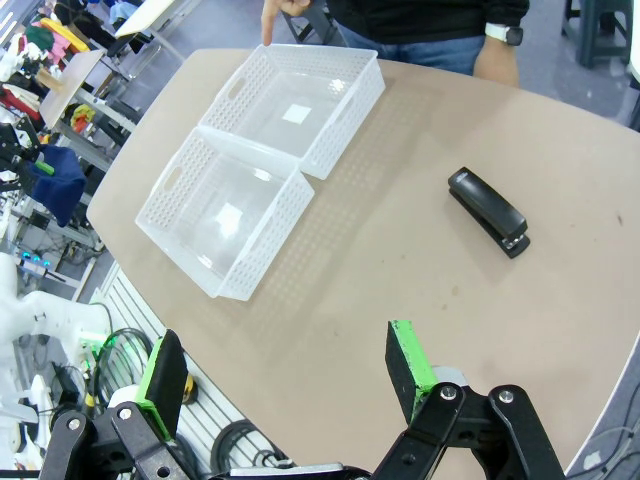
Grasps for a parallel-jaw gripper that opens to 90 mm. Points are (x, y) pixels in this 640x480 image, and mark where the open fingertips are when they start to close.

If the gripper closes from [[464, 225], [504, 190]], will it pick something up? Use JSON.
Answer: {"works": true}

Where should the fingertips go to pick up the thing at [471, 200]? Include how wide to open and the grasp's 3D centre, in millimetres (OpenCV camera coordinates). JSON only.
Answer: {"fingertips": [[468, 227], [504, 192]], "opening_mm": 61, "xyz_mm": [190, -44, 385]}

